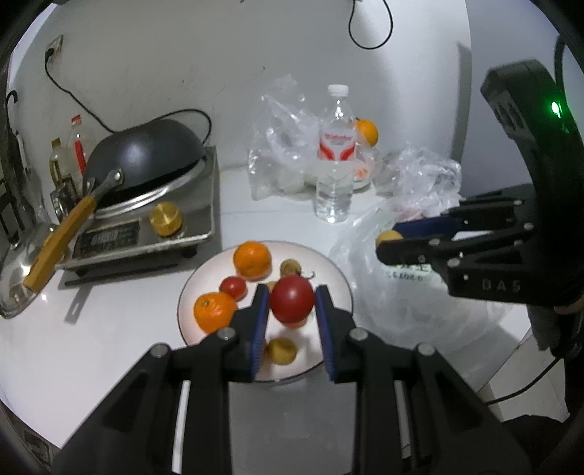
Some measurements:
### the surface at [356, 294] or the surface at [149, 389] nearer to camera
Format: JSON
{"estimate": "surface at [149, 389]"}

### If you measured straight from the surface at [249, 80] to the surface at [285, 196] with a ruler, what would you get (inches)? Format: JSON
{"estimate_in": 14.4}

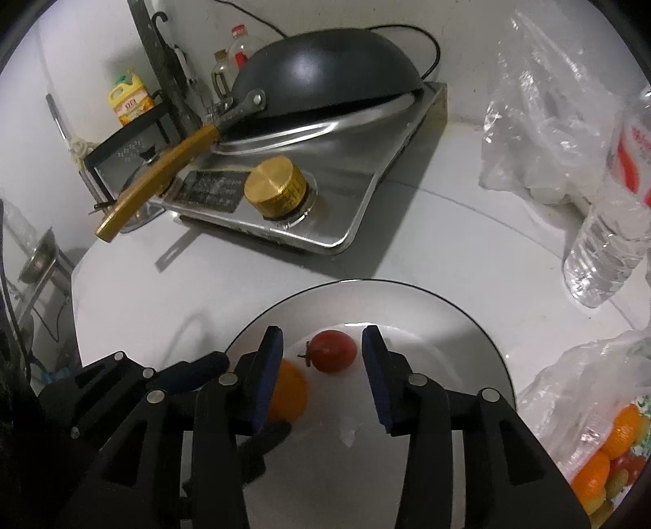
### the surface at [492, 162] or the surface at [281, 467] nearer to camera
Format: JSON
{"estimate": "surface at [281, 467]"}

### If you measured straight from the surface at [439, 318] to the surface at [134, 168] with a ruler, what would you get (inches)? Format: JSON
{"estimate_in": 44.6}

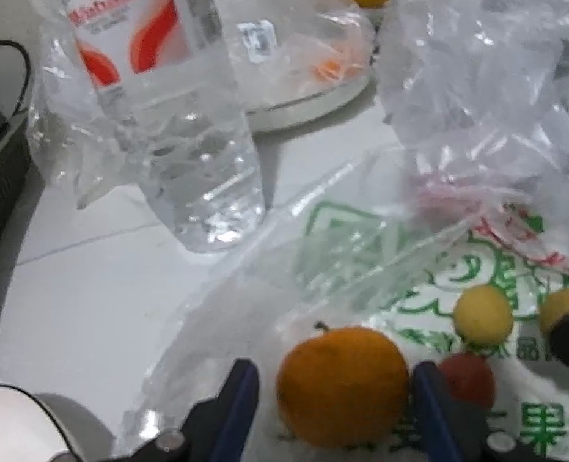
### the surface at [538, 366] or the surface at [401, 287] nearer to camera
Format: JSON
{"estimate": "surface at [538, 366]"}

### If you measured straight from the surface at [358, 127] to the surface at [354, 370] with a ruler, what would you get (inches)? Format: JSON
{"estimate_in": 8.8}

